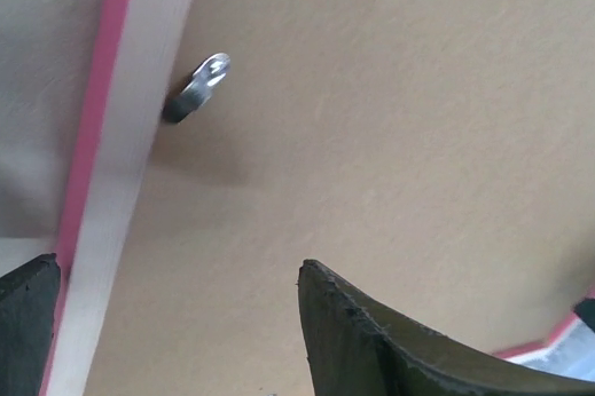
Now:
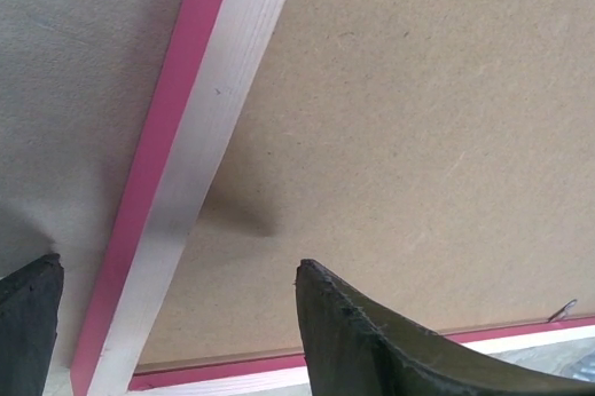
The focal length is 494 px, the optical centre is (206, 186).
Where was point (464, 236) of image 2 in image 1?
hidden
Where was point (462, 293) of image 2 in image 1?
hidden
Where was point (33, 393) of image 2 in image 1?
on the gripper
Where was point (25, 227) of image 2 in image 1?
out of view
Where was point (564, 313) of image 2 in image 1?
hidden
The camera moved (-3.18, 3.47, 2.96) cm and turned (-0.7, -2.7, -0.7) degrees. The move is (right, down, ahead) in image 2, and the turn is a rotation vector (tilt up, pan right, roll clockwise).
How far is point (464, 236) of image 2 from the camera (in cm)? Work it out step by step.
Same point in image 1: hidden, so can't triangulate
Estimated depth ≈ 21.7 cm
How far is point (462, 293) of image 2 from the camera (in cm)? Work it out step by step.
Same point in image 1: hidden, so can't triangulate
Estimated depth ≈ 24.9 cm
